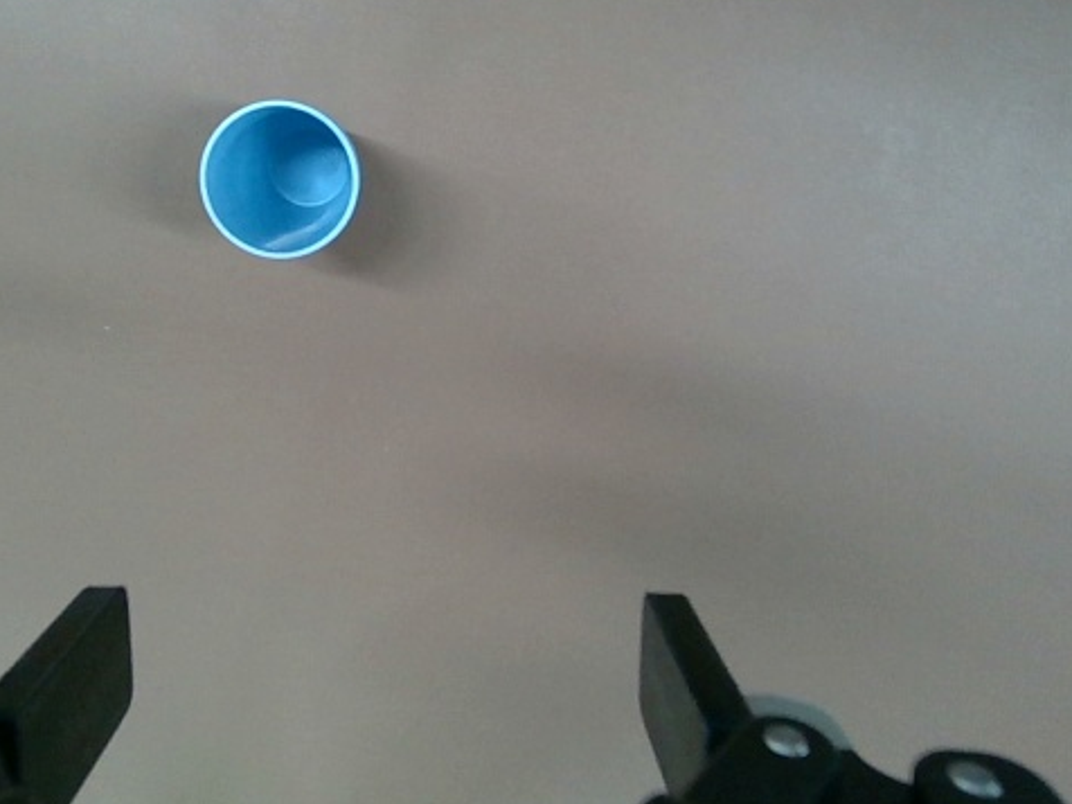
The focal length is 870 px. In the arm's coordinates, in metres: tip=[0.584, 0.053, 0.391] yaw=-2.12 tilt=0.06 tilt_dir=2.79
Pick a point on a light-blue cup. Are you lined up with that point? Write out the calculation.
Light-blue cup: at (278, 165)
Spot straight below the gripper: (420, 278)
Gap right in the image: about -0.086 m
Gap up in the image: about 0.072 m
Image right, in the arm's axes = (cos(yaw), sin(yaw)) = (cos(-2.12), sin(-2.12)) = (-0.522, -0.853)
Image up, in the arm's axes = (-sin(yaw), cos(yaw)) = (0.853, -0.522)
Move = gap right * image right + gap up * image up = -0.086 * (-0.522, -0.853) + 0.072 * (0.853, -0.522) = (0.106, 0.036) m
Target = tip + move = (0.584, 0.053) + (0.106, 0.036) = (0.690, 0.089) m
Length of the move = sqrt(0.106^2 + 0.036^2) = 0.112 m
Lined up (within 0.02 m)? 0.112 >= 0.02, so no
